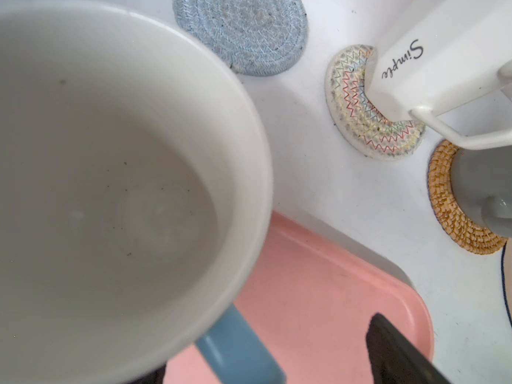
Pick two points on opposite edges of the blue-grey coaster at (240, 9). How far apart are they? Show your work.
True size ≈ 10.8 cm
Edges: (177, 21), (307, 21)
Size in the image = 307 - 177 = 130 px
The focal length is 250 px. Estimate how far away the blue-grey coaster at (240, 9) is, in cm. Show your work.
Depth = focal length * true size / size in the image = 250 * 10.8 / 130 = 20.8 cm
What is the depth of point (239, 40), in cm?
19.2
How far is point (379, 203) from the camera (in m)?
0.208
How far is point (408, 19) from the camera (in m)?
0.161
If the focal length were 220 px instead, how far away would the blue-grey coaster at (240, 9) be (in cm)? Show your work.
Depth = focal length * true size / size in the image = 220 * 10.8 / 130 = 18.3 cm
